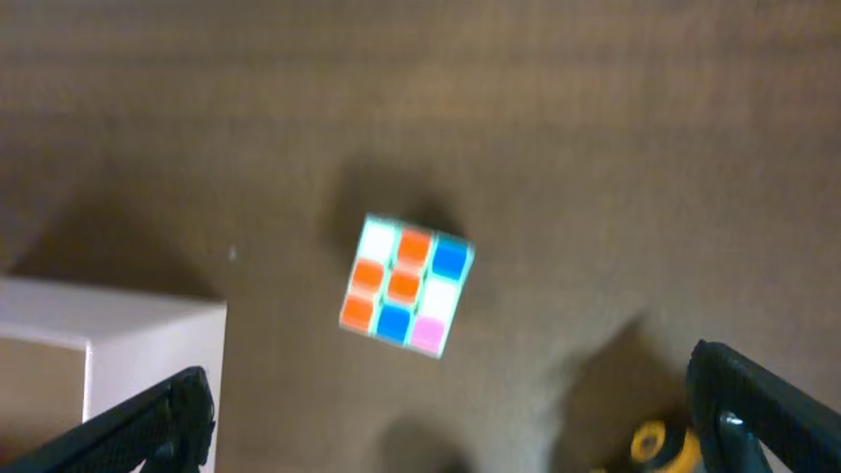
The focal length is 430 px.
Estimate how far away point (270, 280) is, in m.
0.29
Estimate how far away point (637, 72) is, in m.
0.26
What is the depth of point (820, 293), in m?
0.24
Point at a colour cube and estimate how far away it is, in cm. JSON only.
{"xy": [413, 262], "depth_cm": 21.6}
